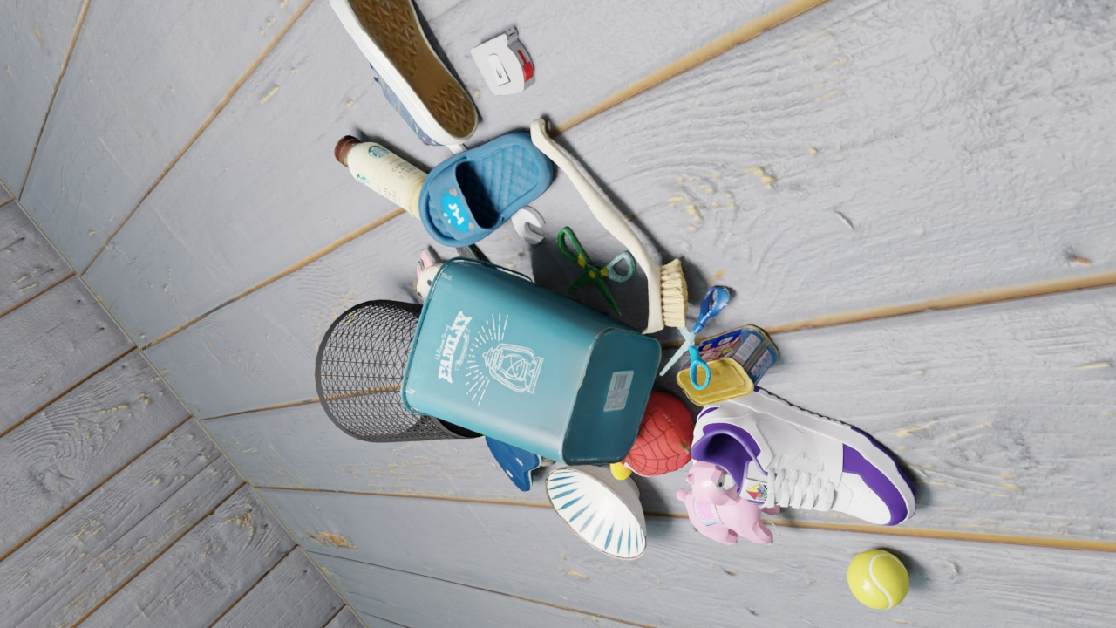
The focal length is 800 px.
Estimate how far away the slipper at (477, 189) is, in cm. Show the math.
Edge pixels: (424, 226), (538, 149)
Actual size across the line of sight ≈ 16.1 cm
Apparent size = sqrt((538 - 424)^2 + (226 - 149)^2) = 138 px
Depth = focal length * actual size / apparent size = 800 * 16.1 / 138 = 93.3 cm
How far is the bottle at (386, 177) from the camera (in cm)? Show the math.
Edge pixels: (337, 143), (420, 194)
Actual size across the line of sight ≈ 12.7 cm
Apparent size = sqrt((420 - 337)^2 + (194 - 143)^2) = 97 px
Depth = focal length * actual size / apparent size = 800 * 12.7 / 97 = 104.7 cm
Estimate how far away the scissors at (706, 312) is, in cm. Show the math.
Edge pixels: (726, 286), (691, 382)
Actual size across the line of sight ≈ 10.9 cm
Apparent size = sqrt((726 - 691)^2 + (382 - 286)^2) = 102 px
Depth = focal length * actual size / apparent size = 800 * 10.9 / 102 = 85.5 cm
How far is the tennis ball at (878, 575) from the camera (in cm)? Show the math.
Edge pixels: (846, 578), (909, 578)
Actual size across the line of sight ≈ 7.1 cm
Apparent size = 909 - 846 = 63 px
Depth = focal length * actual size / apparent size = 800 * 7.1 / 63 = 90.2 cm
